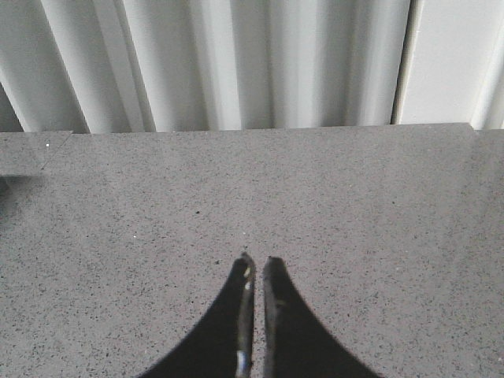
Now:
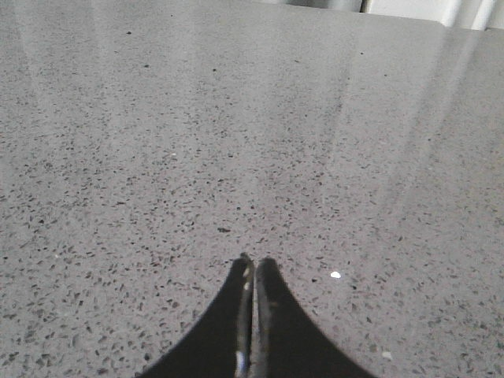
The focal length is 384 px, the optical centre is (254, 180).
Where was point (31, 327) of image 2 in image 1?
out of view
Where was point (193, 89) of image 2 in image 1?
hidden
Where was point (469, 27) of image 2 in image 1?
[499, 126]
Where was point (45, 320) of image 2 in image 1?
out of view
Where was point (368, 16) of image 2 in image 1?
[398, 128]
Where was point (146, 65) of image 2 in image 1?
[217, 261]
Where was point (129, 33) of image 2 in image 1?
[198, 212]
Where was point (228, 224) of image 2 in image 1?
out of view
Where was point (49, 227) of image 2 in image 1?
out of view
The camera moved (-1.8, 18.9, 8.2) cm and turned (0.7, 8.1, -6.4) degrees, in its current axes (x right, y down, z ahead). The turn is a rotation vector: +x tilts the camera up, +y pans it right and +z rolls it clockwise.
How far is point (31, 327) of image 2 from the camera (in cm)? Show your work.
Same point in image 1: out of view, so can't triangulate
Depth: about 14.1 cm
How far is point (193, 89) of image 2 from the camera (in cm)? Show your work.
Same point in image 1: hidden, so can't triangulate
Depth: about 31.4 cm
